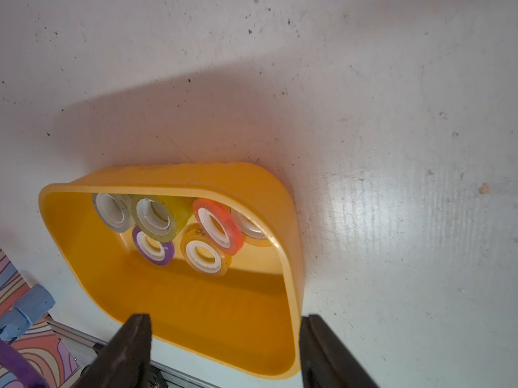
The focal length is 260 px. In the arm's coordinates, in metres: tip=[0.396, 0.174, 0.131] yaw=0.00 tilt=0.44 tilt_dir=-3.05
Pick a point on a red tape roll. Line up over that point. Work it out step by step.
Red tape roll: at (210, 213)
Spot straight below the gripper: (280, 232)
Offset right in the image ≈ -0.067 m
Offset up in the image ≈ -0.032 m (measured in the arm's xy plane; from this camera angle, the point appears above the landing spot)
Image right, in the arm's axes = (cos(yaw), sin(yaw)) = (cos(0.00), sin(0.00)) = (1.000, 0.000)
Image up, in the arm's axes = (-sin(yaw), cos(yaw)) = (0.000, 1.000)
Move = offset right × image right + offset up × image up = -0.067 × (1.000, 0.000) + (-0.032) × (0.000, 1.000) = (-0.067, -0.032) m
Goal = tip + move = (0.396, 0.174) + (-0.067, -0.032) = (0.329, 0.142) m
Distance to move = √((-0.067)² + (-0.032)²) = 0.074 m
Lined up to begin with (within 0.02 m)? 0.074 ≥ 0.02, so no
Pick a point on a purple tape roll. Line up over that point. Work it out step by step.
Purple tape roll: at (159, 256)
Spot straight below the gripper: (280, 232)
Offset right in the image ≈ -0.150 m
Offset up in the image ≈ -0.124 m
Image right, in the arm's axes = (cos(yaw), sin(yaw)) = (cos(0.00), sin(0.00)) = (1.000, 0.000)
Image up, in the arm's axes = (-sin(yaw), cos(yaw)) = (0.000, 1.000)
Move = offset right × image right + offset up × image up = -0.150 × (1.000, 0.000) + (-0.124) × (0.000, 1.000) = (-0.150, -0.124) m
Goal = tip + move = (0.396, 0.174) + (-0.150, -0.124) = (0.246, 0.050) m
Distance to move = √((-0.150)² + (-0.124)²) = 0.195 m
Lined up to begin with (within 0.02 m)? 0.195 ≥ 0.02, so no
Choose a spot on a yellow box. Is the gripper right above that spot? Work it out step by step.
Yellow box: at (231, 317)
Spot straight below the gripper: (280, 232)
Offset right in the image ≈ -0.047 m
Offset up in the image ≈ -0.140 m
Image right, in the arm's axes = (cos(yaw), sin(yaw)) = (cos(0.00), sin(0.00)) = (1.000, 0.000)
Image up, in the arm's axes = (-sin(yaw), cos(yaw)) = (0.000, 1.000)
Move = offset right × image right + offset up × image up = -0.047 × (1.000, 0.000) + (-0.140) × (0.000, 1.000) = (-0.047, -0.140) m
Goal = tip + move = (0.396, 0.174) + (-0.047, -0.140) = (0.349, 0.034) m
Distance to move = √((-0.047)² + (-0.140)²) = 0.148 m
Lined up (within 0.02 m)? 0.148 ≥ 0.02, so no
